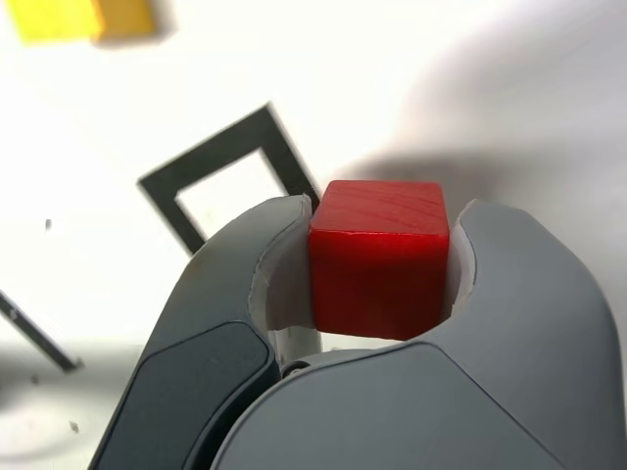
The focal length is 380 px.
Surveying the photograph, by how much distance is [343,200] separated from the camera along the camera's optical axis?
12.6 centimetres

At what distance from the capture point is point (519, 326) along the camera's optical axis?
0.06m

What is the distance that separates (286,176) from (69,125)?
0.13 meters

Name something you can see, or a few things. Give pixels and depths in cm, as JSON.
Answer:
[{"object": "red cube", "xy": [380, 258], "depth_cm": 11.0}, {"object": "yellow cube", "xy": [83, 21], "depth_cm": 14.9}]

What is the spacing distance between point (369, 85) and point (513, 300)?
0.457 ft

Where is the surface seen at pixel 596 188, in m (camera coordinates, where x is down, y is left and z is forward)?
(-0.023, -0.141, 0.187)

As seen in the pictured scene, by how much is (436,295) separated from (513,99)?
0.12 metres

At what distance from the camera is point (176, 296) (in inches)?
3.30

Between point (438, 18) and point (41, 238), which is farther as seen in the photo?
point (41, 238)

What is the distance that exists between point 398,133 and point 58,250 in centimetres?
24.0

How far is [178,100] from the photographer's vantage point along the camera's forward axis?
0.20 m

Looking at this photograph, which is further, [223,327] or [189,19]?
[189,19]

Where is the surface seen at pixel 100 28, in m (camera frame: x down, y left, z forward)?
(-0.082, 0.083, 0.150)

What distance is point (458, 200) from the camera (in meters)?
0.20

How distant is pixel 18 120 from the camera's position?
0.22 metres

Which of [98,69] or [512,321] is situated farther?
[98,69]

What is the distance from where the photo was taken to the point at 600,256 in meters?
0.20

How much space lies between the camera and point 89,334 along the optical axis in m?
0.30
